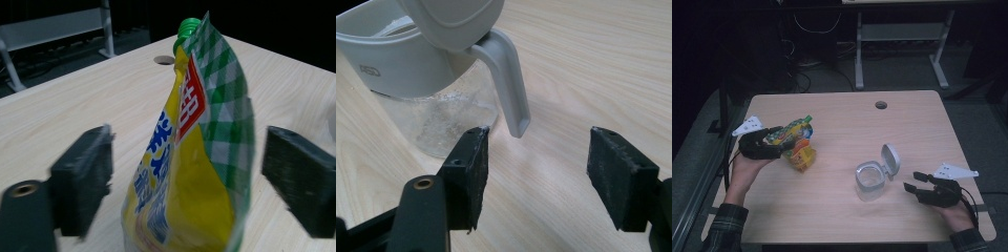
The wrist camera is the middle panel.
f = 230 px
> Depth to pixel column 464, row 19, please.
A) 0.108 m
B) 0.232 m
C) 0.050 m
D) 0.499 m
A
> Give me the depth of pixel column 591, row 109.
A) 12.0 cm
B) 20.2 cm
B
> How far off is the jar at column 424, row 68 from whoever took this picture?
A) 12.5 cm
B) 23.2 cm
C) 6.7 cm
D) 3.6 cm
A
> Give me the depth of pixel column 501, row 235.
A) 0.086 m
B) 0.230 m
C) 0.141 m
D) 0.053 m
C
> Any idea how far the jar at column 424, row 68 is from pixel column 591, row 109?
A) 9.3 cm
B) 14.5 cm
B
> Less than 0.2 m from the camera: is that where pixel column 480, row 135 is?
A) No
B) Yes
B
